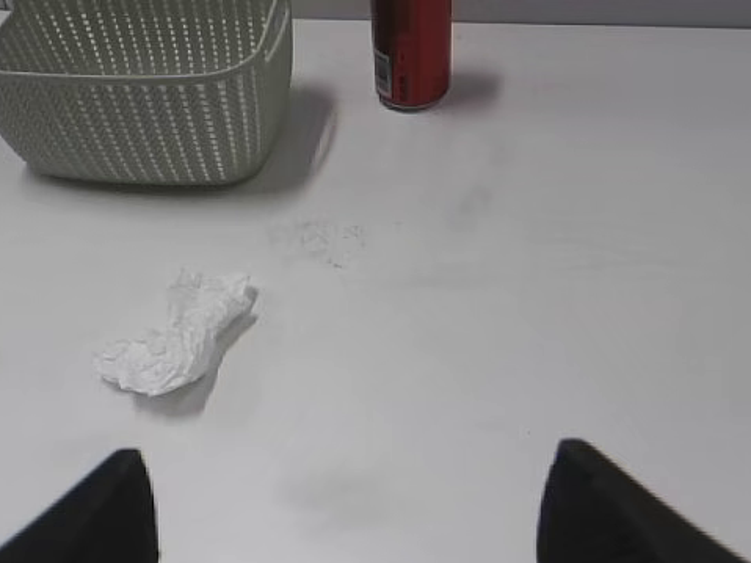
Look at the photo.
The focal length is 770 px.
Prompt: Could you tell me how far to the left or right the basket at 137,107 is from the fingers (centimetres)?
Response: Relative to the jaws, the side-to-side position of the basket at 137,107 is 11.8 cm to the left.

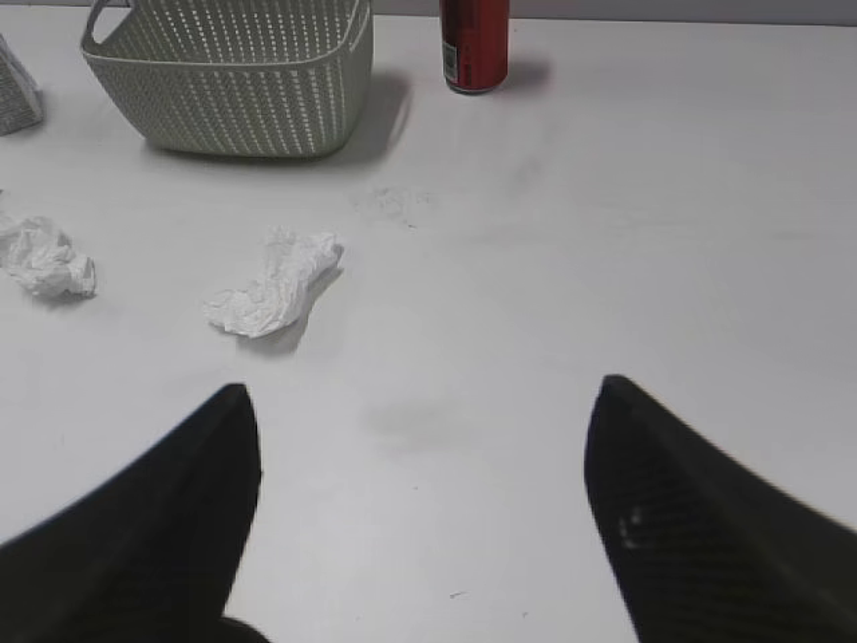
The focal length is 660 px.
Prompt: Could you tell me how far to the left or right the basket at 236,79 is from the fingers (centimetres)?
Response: Relative to the jaws, the side-to-side position of the basket at 236,79 is 12.1 cm to the left.

